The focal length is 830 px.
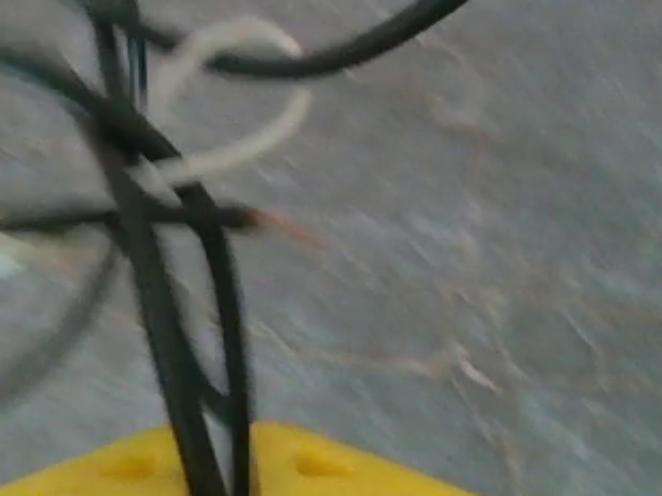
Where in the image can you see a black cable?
(173, 328)

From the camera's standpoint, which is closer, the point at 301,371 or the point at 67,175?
the point at 301,371

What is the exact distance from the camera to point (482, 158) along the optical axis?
0.210 m

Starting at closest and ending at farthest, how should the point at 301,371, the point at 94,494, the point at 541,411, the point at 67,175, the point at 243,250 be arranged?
the point at 94,494
the point at 541,411
the point at 301,371
the point at 243,250
the point at 67,175

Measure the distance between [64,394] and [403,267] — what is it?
0.094m

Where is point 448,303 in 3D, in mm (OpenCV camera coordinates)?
(26, 12, 194)

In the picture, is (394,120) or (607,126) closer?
(607,126)

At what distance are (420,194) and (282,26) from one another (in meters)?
0.086

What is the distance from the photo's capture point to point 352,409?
18.9 centimetres

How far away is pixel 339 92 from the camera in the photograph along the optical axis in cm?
23.9

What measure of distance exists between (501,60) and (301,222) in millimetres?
69

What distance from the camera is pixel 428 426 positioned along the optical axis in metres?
0.181

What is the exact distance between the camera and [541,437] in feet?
0.567

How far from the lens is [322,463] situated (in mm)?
83

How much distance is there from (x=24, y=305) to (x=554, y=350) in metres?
0.147

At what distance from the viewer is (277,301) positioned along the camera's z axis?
0.210 m

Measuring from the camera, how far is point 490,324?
0.188 m

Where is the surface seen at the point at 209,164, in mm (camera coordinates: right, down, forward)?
(-33, -23, 224)
